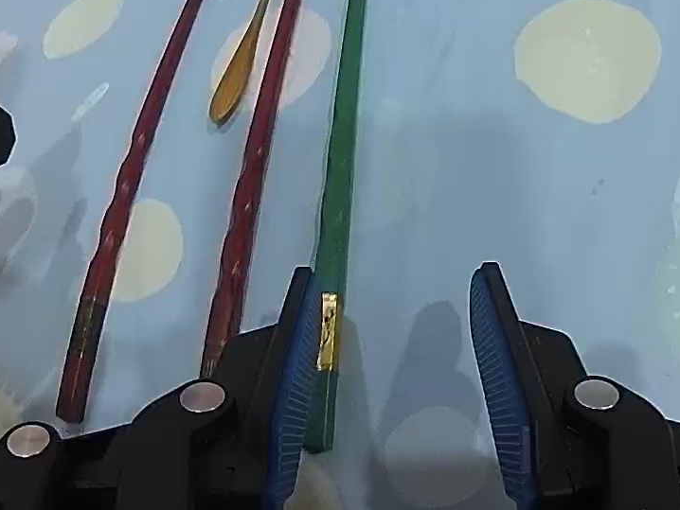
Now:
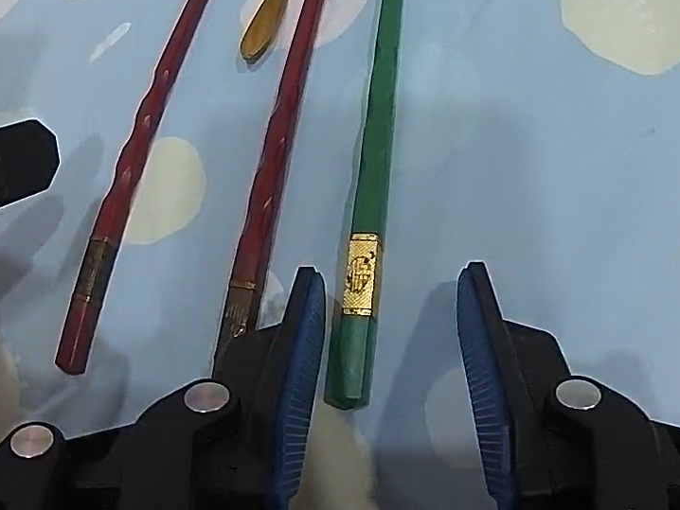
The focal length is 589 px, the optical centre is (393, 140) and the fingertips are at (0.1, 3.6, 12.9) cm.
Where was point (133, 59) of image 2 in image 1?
[111, 123]
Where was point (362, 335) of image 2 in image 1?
[324, 388]
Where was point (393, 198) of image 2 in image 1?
[353, 258]
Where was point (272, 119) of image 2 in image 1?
[240, 182]
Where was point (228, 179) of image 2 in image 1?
[202, 240]
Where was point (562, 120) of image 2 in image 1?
[513, 174]
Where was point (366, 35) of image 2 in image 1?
[326, 93]
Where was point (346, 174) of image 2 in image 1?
[309, 234]
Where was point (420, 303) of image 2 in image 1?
[407, 330]
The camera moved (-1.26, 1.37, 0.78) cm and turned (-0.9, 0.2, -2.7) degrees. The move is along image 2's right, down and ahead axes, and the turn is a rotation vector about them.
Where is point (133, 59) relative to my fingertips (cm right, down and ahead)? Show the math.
Match in image 1: (111, 123)
Lens distortion: too large to triangulate
Depth ≈ 19.6 cm
Right of the camera ≈ -9.4 cm
Down from the camera ≈ -2.9 cm
From the fingertips = (right, down, depth) - fingertips = (-9.4, -2.9, 19.6) - (0.1, 3.6, 12.9) = (-9.5, -6.5, 6.7) cm
Between the fingers? no
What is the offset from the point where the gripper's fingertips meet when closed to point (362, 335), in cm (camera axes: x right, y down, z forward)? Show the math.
Match in image 1: (324, 388)
Lens distortion: too large to triangulate
Depth ≈ 12.4 cm
Right of the camera ≈ -0.7 cm
Down from the camera ≈ 4.3 cm
From the fingertips = (right, down, depth) - fingertips = (-0.7, 4.3, 12.4) - (0.1, 3.6, 12.9) = (-0.8, 0.7, -0.5) cm
Between the fingers? yes
